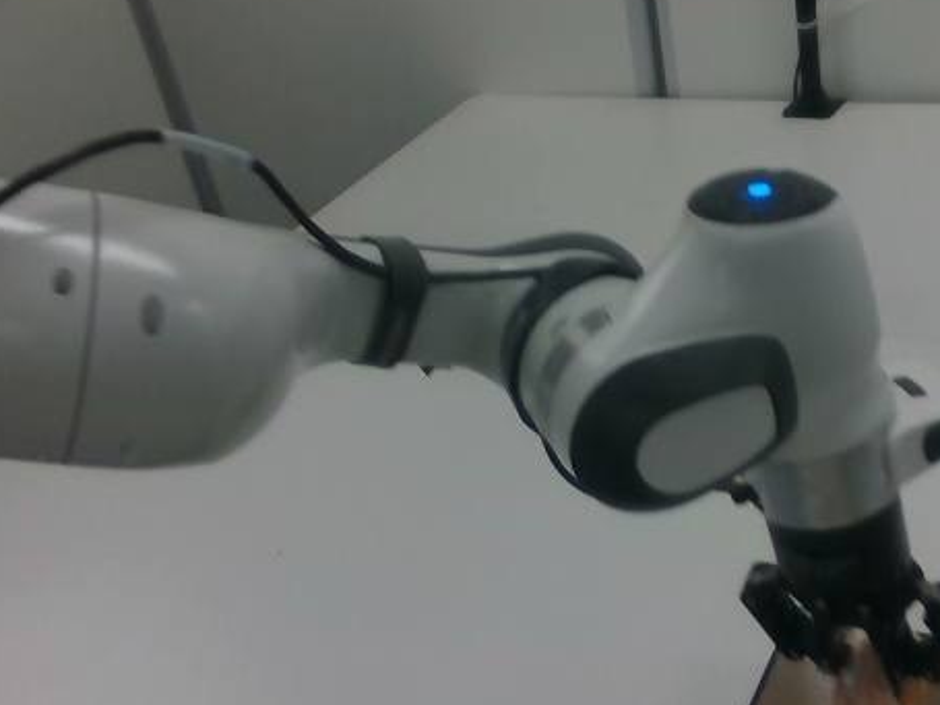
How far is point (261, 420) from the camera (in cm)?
52.5
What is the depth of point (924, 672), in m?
0.721
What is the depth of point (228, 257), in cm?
49.3
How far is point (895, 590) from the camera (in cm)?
69.5
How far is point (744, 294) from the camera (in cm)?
57.0
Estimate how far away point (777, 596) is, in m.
0.750
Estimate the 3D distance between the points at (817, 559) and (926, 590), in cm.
7.6
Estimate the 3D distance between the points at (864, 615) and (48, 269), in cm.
47.1
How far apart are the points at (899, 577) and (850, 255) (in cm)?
20.7
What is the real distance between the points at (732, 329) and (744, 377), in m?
0.023
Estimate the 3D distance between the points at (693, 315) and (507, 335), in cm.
11.6
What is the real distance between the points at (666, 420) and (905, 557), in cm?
20.7
